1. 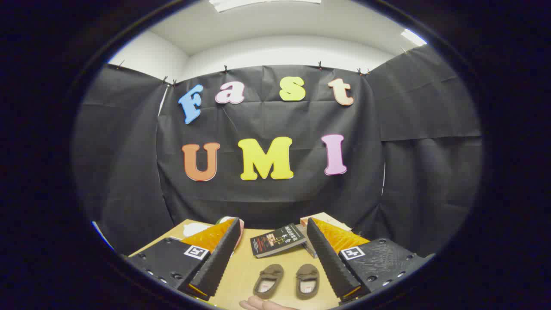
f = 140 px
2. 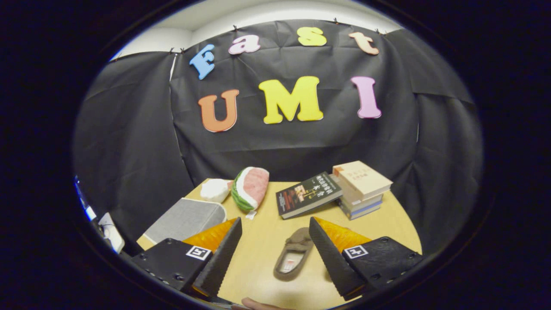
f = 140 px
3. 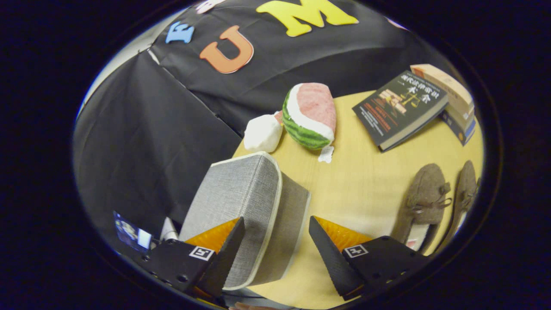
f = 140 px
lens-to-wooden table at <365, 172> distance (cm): 26.1
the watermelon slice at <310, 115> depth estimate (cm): 31.7
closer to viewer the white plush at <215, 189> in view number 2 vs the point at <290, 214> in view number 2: point at <290, 214> in view number 2
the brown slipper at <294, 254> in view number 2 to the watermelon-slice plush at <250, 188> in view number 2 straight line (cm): 36.1
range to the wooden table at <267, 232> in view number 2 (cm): 44.1
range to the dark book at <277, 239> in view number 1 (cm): 56.4
